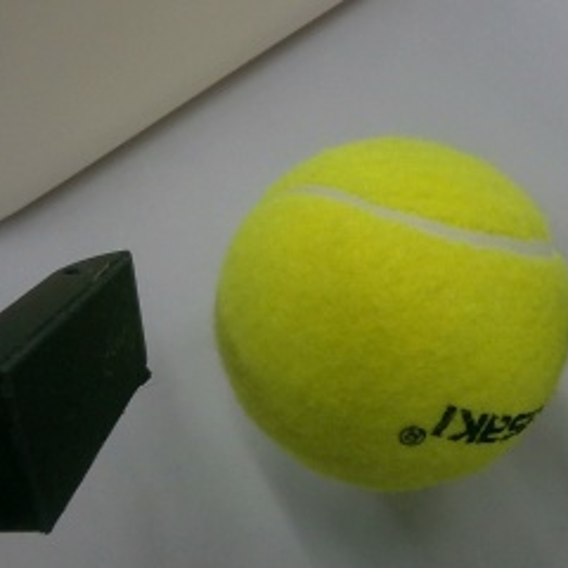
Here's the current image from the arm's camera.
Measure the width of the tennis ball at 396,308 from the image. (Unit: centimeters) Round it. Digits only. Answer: 6
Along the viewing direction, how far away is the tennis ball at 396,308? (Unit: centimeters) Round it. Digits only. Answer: 7
